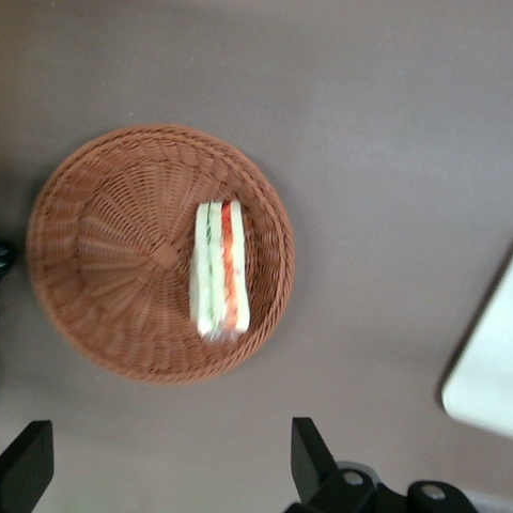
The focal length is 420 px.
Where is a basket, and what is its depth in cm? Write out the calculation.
Location: (99, 258)
Opposite edges: (27, 254), (294, 254)
Size in pixels = 294 - 27 = 267 px
True size ≈ 29.2 cm
Distance = focal length × true size / size in pixels = 420 × 29.2 / 267 = 45.9 cm
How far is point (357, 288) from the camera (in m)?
0.51
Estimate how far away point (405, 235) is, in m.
0.49
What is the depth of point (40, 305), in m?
0.52
